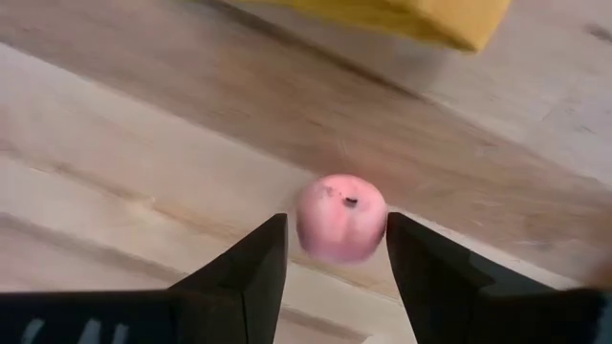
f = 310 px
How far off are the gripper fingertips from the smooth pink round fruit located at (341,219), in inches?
about 0.6 in
